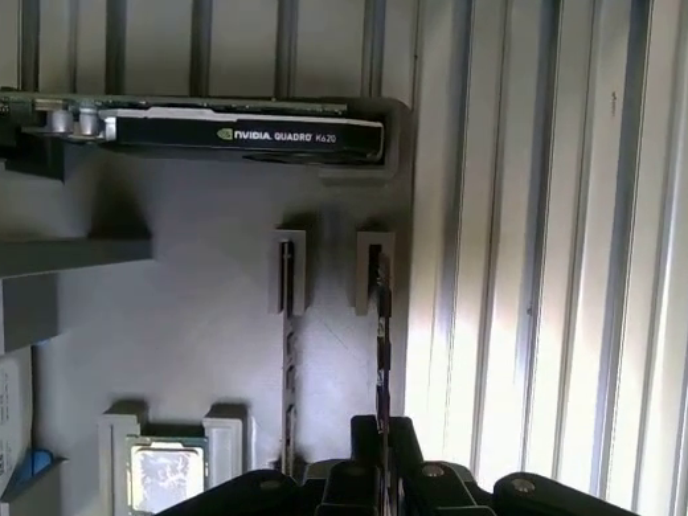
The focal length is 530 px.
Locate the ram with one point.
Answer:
(381, 331)

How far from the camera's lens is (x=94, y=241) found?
0.19 m

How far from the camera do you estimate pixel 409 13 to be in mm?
234

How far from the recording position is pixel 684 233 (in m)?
0.24

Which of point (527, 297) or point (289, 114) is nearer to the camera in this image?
point (289, 114)

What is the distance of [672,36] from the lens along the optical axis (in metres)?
0.23

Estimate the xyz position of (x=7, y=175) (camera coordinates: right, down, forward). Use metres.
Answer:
(-0.152, -0.037, 0.235)

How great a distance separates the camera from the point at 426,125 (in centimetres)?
23.7

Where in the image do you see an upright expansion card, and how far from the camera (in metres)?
(228,132), 0.162 metres

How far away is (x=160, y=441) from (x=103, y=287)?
7.4 cm

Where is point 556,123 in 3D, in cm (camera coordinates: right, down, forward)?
(9.6, -6.1, 23.7)

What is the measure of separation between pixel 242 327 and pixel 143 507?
3.65 inches

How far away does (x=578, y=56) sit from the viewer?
235 millimetres

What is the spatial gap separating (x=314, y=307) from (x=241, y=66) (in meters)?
0.11

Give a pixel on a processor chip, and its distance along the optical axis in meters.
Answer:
[167, 478], 0.231 meters

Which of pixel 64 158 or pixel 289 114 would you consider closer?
pixel 289 114

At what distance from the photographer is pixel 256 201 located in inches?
9.22

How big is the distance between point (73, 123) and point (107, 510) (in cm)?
17.1

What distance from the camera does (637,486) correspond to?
249mm
